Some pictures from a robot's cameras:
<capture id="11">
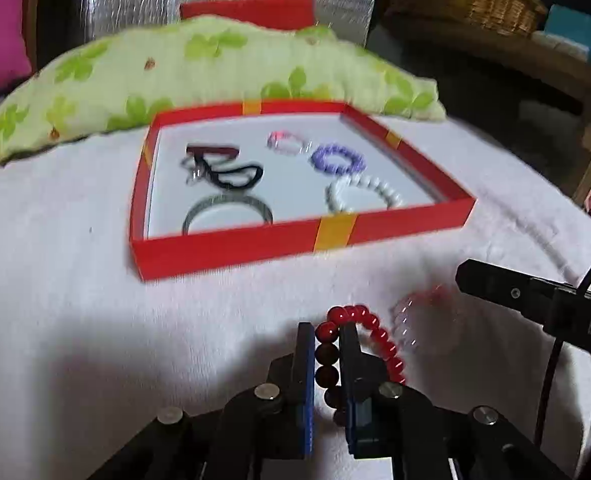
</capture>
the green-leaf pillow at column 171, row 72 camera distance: 15 inches
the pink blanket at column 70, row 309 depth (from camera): 6 inches
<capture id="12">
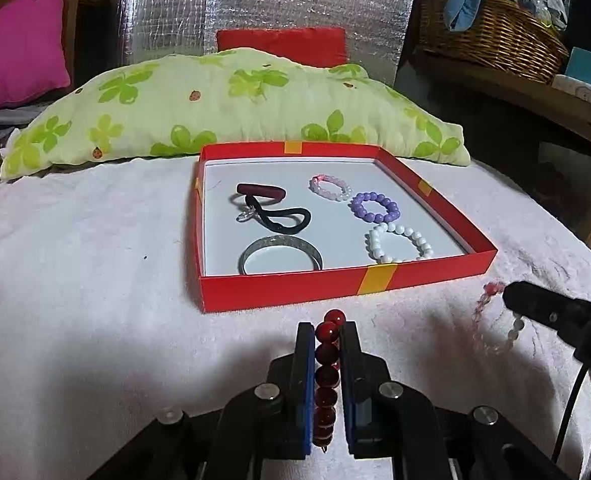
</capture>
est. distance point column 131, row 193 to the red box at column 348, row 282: 11 inches
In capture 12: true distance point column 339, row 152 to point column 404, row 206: 6 inches
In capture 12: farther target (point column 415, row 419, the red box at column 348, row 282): The red box at column 348, row 282
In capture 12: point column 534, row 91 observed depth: 18 inches
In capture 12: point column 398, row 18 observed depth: 33 inches
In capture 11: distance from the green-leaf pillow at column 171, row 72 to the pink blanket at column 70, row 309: 14 inches
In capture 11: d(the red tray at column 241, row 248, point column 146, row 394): 4 inches
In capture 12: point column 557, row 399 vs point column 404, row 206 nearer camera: Point column 557, row 399
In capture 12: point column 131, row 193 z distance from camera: 13 inches
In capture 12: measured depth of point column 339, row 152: 18 inches
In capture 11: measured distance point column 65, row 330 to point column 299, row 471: 6 inches
